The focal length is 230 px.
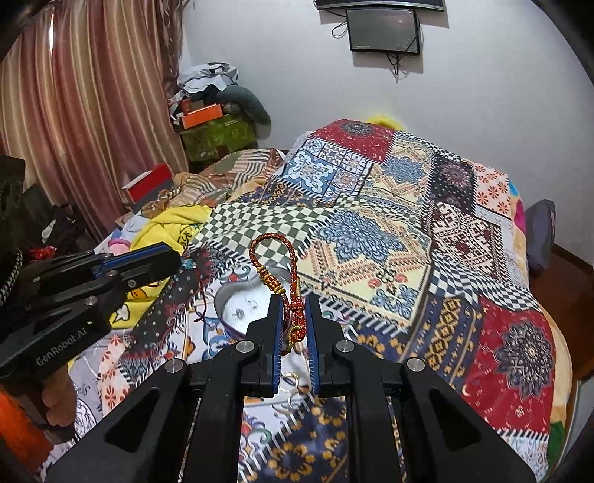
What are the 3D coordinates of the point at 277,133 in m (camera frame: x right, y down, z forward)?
(-0.089, -0.881, 1.656)

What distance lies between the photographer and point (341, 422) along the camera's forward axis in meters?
0.17

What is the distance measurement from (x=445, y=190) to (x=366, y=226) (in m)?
0.33

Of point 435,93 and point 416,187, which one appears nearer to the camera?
point 416,187

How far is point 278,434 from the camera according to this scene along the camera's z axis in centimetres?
16.7

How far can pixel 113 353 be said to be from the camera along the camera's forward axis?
13.34 inches

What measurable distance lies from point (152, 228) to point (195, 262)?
276mm

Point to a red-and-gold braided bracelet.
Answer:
(276, 268)

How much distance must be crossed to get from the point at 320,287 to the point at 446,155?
66.1cm

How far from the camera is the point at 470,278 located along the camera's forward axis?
0.882ft

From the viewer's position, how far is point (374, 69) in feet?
3.20

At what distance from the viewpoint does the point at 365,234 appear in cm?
32.8

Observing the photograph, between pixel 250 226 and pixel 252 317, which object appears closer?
pixel 252 317

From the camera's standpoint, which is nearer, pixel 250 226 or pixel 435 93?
pixel 250 226

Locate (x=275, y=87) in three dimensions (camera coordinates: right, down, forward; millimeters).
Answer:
(-101, -1141, 1377)

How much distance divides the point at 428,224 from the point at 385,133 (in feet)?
1.21

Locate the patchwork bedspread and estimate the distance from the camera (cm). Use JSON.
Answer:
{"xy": [463, 297], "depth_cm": 22.3}

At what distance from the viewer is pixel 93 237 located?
1.30 m

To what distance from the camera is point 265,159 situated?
104.0 cm

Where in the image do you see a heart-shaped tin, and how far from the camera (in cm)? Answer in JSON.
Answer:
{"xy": [244, 303], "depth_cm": 26.4}
